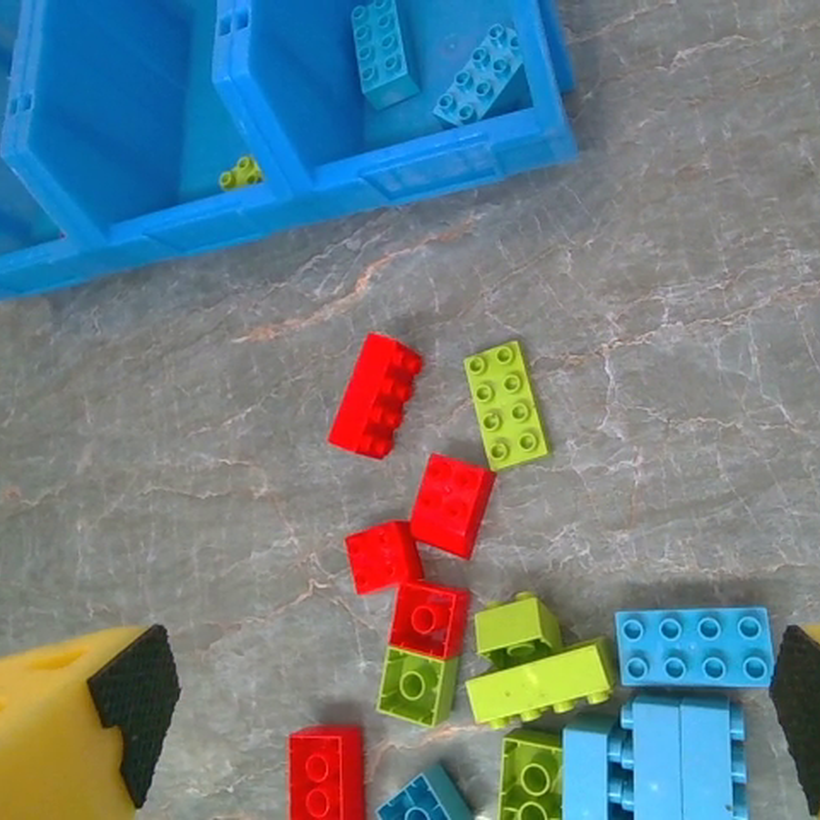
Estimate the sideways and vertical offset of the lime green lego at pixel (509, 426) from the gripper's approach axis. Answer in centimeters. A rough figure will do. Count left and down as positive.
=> [-2, 9]
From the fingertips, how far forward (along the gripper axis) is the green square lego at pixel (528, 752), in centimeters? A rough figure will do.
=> 14
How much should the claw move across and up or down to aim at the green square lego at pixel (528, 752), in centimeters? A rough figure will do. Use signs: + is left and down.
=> [-3, 21]
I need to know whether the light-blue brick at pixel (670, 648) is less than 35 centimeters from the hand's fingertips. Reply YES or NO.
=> YES
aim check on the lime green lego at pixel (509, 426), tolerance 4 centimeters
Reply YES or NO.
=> NO
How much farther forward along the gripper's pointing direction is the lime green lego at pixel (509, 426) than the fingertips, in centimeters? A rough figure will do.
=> 24
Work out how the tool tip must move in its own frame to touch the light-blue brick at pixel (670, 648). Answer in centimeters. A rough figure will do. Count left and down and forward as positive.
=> [-9, 15, 14]
